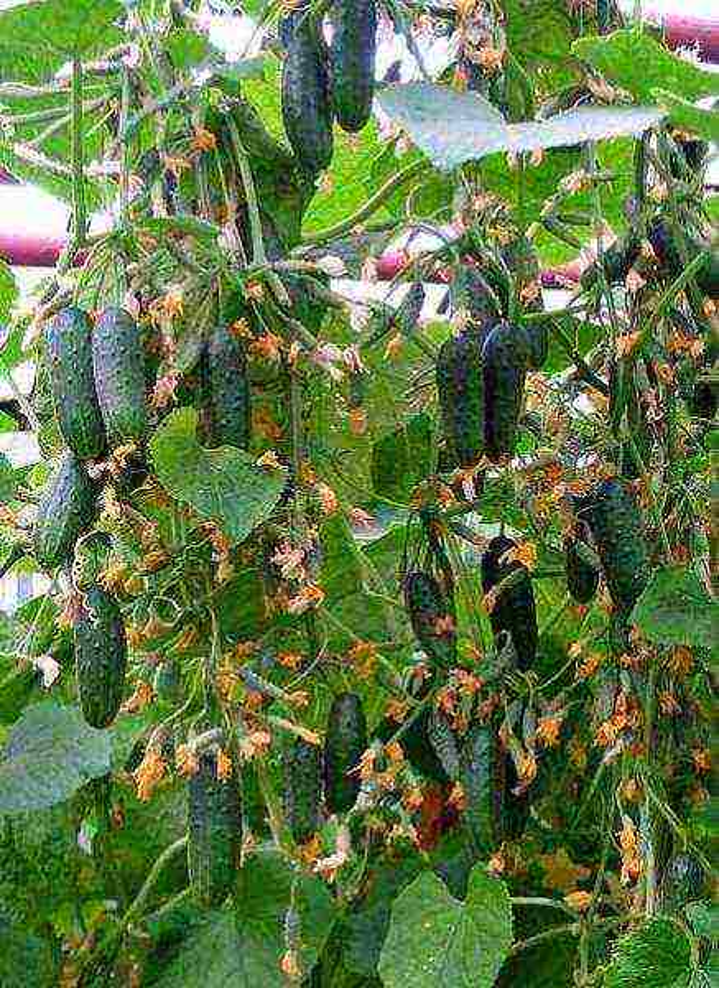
gripper opening for the cucumber with spines at pixel column 213, row 832: 0.04 metres
gripper opening for the dark green cucumber at pixel column 308, row 97: 0.03 metres
gripper opening for the small cucumber at pixel column 74, row 384: 0.03 metres
greater longest dimension the small cucumber at pixel column 74, row 384 vs the green leaf at pixel column 487, row 129: the green leaf
the cucumber with spines at pixel column 213, row 832 major axis length: 0.10 metres
the green leaf at pixel column 487, row 129 camera depth: 1.56 metres
the dark green cucumber at pixel column 308, row 97 length: 0.12 metres
